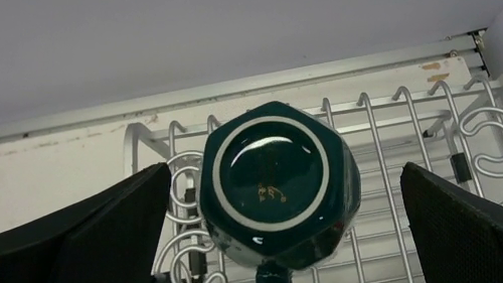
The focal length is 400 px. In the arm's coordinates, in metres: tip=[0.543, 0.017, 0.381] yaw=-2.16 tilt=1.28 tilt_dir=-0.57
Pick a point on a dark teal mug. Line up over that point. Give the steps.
Dark teal mug: at (281, 184)
Where the gripper would land: (284, 162)
Offset right in the image ≈ -0.001 m
Offset up in the image ≈ -0.009 m
Image right, in the arm's axes = (cos(yaw), sin(yaw)) = (cos(-2.16), sin(-2.16)) = (-0.556, -0.831)
Image up, in the arm's axes = (-sin(yaw), cos(yaw)) = (0.831, -0.556)
Move = offset right · image right + offset up · image up = -0.001 · (-0.556, -0.831) + (-0.009) · (0.831, -0.556) = (-0.007, 0.006) m
Target = tip + move = (0.543, 0.017) + (-0.007, 0.006) = (0.536, 0.023) m
Length of the move = √((-0.007)² + 0.006²) = 0.009 m
Already lined up (within 0.02 m)? 0.009 < 0.02, so yes
